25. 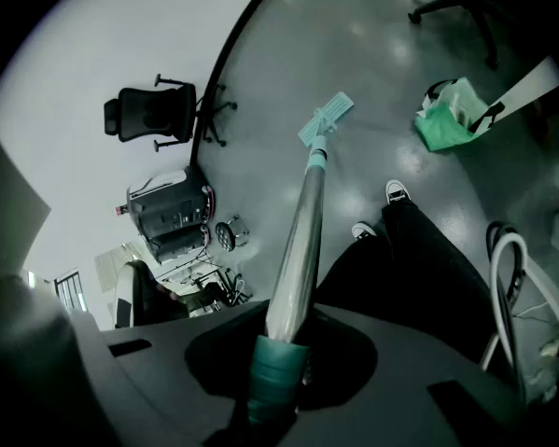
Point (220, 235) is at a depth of 1.52 m.
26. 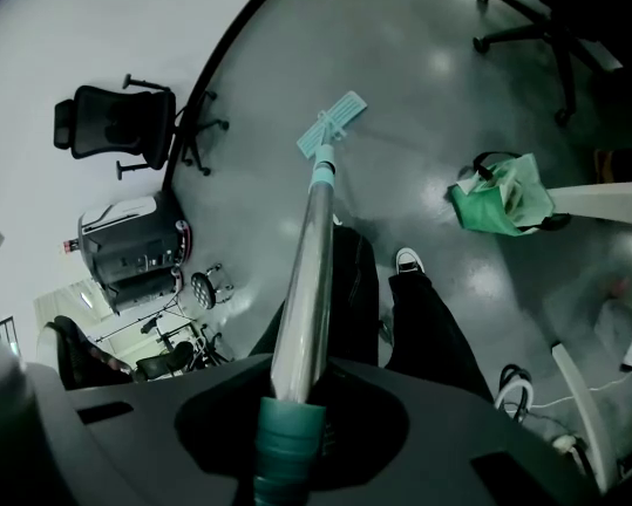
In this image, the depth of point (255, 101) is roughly 0.88 m.
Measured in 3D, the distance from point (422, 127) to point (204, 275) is 1.64 m.
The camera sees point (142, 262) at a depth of 1.25 m.
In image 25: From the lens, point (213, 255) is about 2.67 m away.
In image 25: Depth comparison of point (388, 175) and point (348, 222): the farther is point (348, 222).
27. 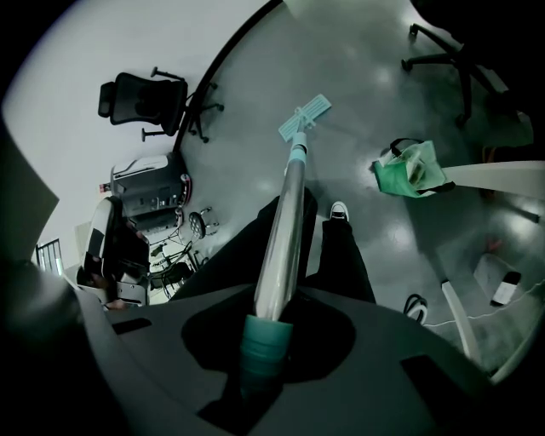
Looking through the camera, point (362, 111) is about 0.49 m away.
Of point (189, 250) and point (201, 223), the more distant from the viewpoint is point (189, 250).
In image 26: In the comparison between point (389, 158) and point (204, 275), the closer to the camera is point (389, 158).
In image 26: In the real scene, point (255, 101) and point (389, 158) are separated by 0.90 m, point to point.
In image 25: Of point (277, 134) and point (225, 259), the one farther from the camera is point (225, 259).
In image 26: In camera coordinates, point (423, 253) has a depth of 0.68 m.
